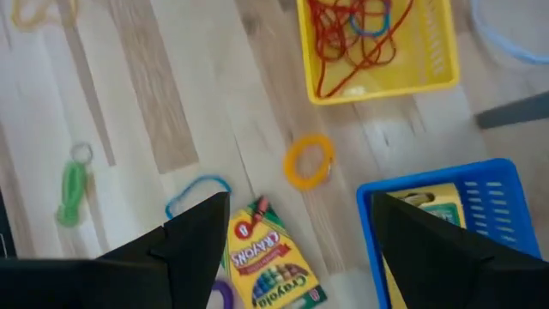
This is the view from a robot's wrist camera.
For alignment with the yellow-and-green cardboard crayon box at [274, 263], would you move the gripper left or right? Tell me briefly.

From what I can see, left.

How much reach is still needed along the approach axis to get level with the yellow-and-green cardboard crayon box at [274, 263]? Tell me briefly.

About 4.5 inches, forward only.

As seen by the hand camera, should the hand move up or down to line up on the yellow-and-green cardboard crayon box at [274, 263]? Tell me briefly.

It's down.

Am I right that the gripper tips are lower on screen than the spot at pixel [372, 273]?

No.

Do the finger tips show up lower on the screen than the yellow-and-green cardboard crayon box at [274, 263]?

No.

